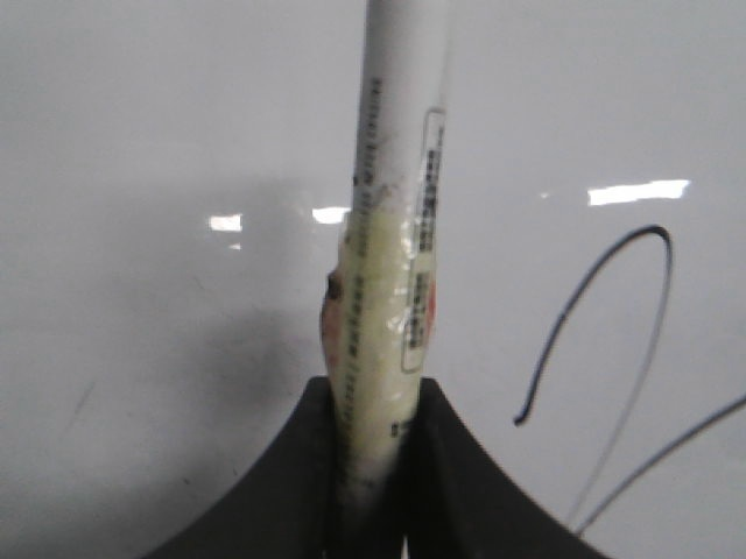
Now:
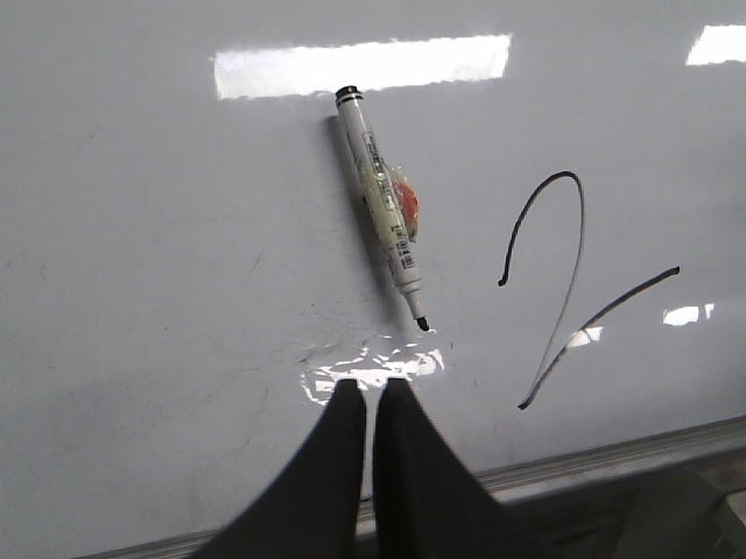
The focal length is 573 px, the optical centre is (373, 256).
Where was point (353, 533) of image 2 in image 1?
on the gripper
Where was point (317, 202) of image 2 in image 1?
[209, 287]
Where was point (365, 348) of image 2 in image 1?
hidden
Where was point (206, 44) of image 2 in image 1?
out of view
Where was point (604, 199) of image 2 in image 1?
[703, 275]
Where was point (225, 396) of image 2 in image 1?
out of view
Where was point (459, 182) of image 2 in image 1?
[478, 246]
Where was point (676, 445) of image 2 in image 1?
out of view
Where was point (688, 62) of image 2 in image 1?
out of view
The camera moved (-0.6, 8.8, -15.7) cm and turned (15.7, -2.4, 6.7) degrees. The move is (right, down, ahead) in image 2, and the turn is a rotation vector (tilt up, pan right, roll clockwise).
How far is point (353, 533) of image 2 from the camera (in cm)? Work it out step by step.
Same point in image 1: it moves with the camera, so can't triangulate
Estimated depth ≈ 6.6 cm
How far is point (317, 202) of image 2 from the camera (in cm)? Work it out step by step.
Same point in image 1: (209, 287)
Lens distortion: small
With the camera's turn undone = (209, 287) rotated by (-15.7, 2.4, -6.7) degrees = (240, 468)
Shift in y = 468 - 202 = 266 px
Pixels from centre = 468 - 256 = 212 px
Depth = (focal length * move down - pixels from centre * move ahead) / shift = (573 * 8.8 - 212 * (-15.7)) / 266 = (5042.4 - (-3328.4)) / 266 = 8370.8 / 266 = 31.5 cm
